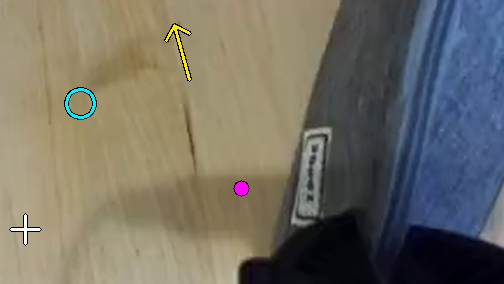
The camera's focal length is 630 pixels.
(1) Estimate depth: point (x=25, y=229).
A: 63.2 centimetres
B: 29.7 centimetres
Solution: B
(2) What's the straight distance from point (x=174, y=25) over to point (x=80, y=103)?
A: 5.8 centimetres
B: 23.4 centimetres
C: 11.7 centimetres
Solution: A
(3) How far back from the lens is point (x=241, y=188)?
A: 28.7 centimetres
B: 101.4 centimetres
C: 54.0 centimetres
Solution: A
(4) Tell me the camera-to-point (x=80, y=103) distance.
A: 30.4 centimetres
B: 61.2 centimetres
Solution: A
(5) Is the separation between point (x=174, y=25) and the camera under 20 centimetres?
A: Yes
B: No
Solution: B
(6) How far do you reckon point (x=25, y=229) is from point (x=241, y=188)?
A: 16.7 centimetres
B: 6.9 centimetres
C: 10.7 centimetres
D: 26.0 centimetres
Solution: C
